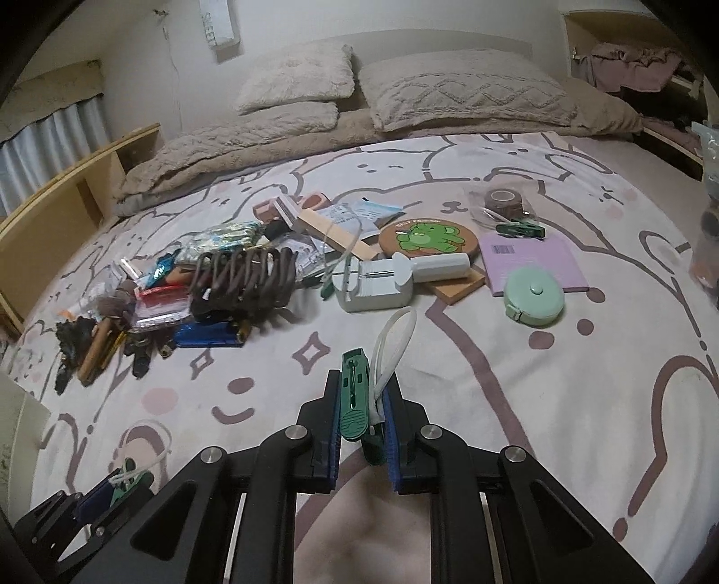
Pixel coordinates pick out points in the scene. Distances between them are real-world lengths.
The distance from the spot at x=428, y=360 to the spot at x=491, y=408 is 5.1 centimeters.
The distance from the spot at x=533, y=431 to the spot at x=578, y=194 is 37.3 centimeters.
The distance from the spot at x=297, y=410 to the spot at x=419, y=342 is 9.0 centimeters.
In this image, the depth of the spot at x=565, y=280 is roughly 18.9 centimeters.
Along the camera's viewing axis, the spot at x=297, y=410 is 15.9 centimeters out.
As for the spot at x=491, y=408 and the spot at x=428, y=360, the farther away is the spot at x=428, y=360.
